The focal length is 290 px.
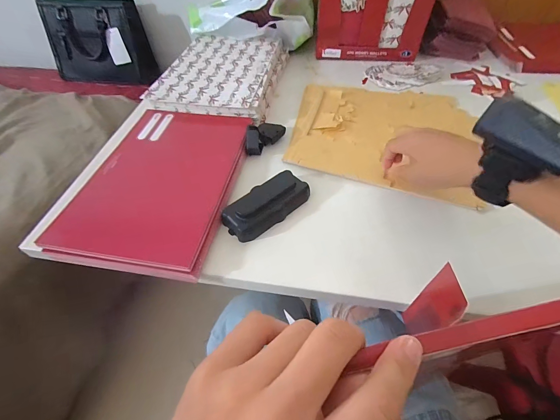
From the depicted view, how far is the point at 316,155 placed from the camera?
403 millimetres

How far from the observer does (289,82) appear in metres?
0.546

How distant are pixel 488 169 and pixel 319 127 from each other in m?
0.250

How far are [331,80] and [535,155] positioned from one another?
40.8 centimetres

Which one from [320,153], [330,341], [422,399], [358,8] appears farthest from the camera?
[358,8]

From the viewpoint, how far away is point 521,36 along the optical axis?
2.057 ft

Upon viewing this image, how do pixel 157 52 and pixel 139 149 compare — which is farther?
pixel 157 52

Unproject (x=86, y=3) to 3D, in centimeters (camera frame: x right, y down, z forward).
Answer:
(-50.6, -53.9, 75.5)

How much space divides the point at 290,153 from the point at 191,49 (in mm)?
337

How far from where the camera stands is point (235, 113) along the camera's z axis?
17.81 inches

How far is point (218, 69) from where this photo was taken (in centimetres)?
51.4

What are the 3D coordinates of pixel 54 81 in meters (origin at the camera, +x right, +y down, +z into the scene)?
(-0.659, -0.376, 0.846)

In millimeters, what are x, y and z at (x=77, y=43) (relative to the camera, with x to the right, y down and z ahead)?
(-561, -461, 803)

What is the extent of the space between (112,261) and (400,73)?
22.13 inches

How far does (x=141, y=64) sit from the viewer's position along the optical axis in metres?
0.823

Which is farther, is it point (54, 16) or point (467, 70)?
point (54, 16)

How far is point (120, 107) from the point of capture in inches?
27.89

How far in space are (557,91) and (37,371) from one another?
1.058 meters

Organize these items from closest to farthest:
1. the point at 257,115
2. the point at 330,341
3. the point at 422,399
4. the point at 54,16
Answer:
the point at 330,341 → the point at 422,399 → the point at 257,115 → the point at 54,16

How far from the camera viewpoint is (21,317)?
1.631ft

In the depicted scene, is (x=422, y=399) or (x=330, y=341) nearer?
(x=330, y=341)

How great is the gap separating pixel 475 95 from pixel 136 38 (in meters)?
0.847

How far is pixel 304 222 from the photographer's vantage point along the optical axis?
0.343 meters
